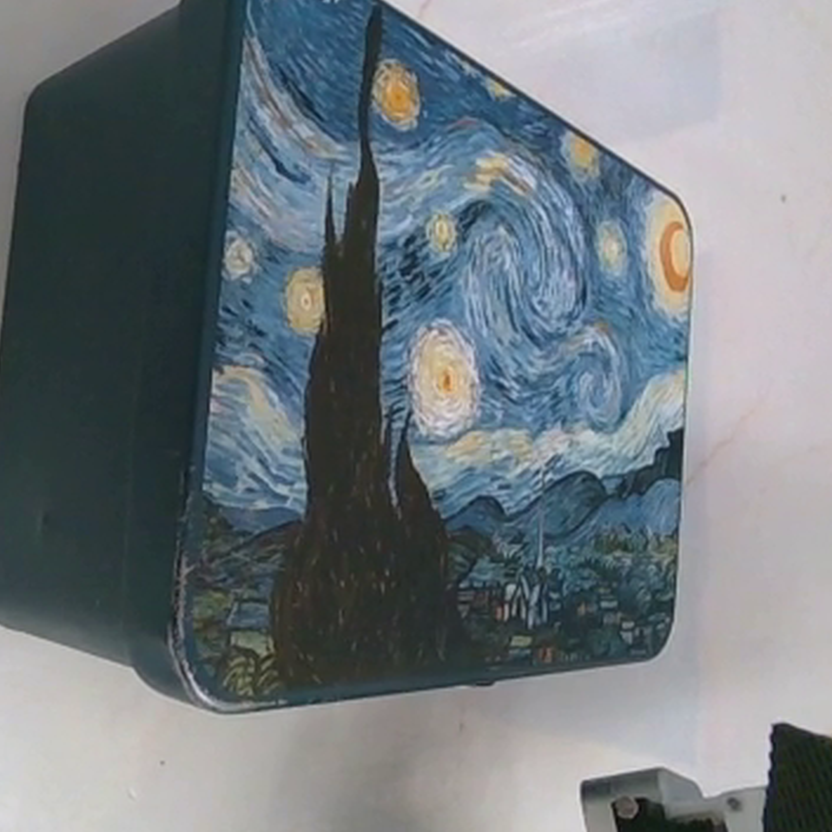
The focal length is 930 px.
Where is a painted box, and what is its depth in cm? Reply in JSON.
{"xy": [338, 430], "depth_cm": 16.3}
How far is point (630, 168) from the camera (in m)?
0.237
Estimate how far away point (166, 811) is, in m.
0.228
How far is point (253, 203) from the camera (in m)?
0.150
